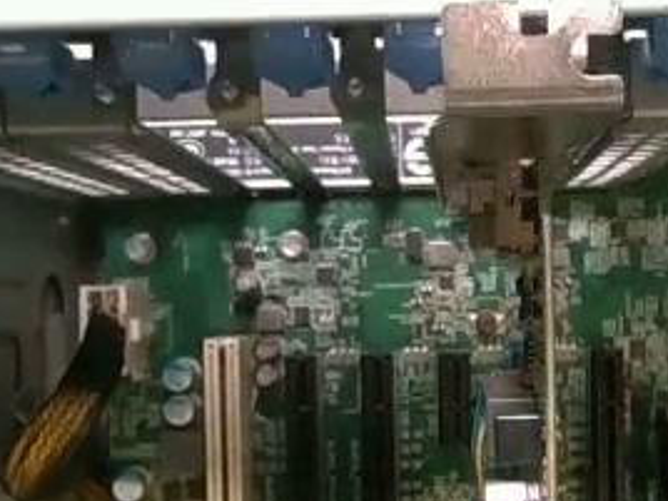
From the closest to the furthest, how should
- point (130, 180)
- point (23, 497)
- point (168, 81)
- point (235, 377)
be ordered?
point (168, 81) < point (23, 497) < point (130, 180) < point (235, 377)

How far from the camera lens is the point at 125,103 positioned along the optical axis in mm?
165

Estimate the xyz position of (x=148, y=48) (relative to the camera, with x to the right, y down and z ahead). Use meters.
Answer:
(-0.027, -0.030, 0.151)

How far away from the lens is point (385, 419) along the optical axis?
0.852ft

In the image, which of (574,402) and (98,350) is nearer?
(98,350)

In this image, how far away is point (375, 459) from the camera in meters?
0.264

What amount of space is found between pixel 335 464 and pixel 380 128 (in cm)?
12.4

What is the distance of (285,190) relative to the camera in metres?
0.269

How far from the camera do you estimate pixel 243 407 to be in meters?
0.261

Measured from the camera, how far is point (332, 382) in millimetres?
270

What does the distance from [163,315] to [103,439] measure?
38 millimetres

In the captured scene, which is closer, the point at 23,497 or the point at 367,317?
the point at 23,497

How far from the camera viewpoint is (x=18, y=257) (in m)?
0.240

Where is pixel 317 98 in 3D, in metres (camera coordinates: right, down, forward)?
(-0.002, -0.025, 0.166)

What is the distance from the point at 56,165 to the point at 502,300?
0.123 meters

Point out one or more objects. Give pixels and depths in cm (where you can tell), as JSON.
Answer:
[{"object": "gpu", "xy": [509, 449]}, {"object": "blue-tabbed slot covers", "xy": [295, 63], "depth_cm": 15.2}]

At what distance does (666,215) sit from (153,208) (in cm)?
14.1

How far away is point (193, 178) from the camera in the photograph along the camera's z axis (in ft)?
0.765
